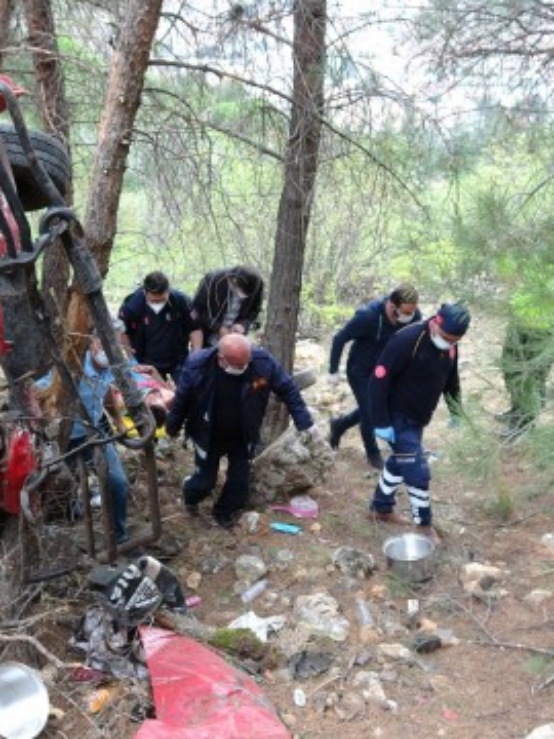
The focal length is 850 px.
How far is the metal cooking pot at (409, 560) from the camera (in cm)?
493.4
